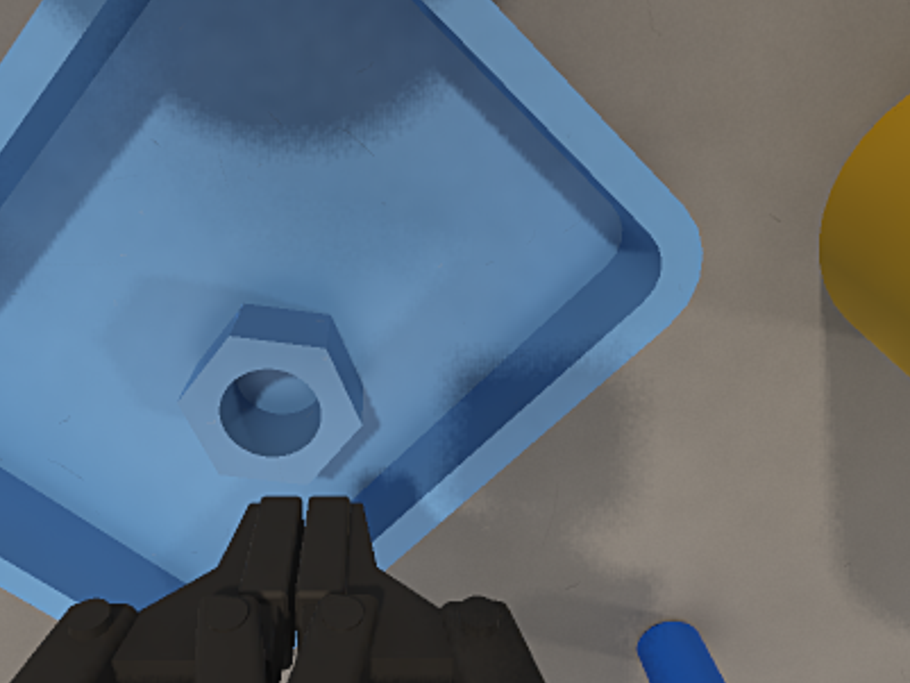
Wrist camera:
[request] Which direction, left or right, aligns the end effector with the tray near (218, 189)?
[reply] Left
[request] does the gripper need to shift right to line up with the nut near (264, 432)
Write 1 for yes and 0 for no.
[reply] 0
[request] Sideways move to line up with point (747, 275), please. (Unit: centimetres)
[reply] Right by 9.1 centimetres
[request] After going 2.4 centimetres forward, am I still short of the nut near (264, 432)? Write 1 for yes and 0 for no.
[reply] 1
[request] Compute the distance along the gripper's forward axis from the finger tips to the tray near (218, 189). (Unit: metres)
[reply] About 0.057 metres
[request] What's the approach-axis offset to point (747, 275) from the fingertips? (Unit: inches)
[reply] About 2.4 inches
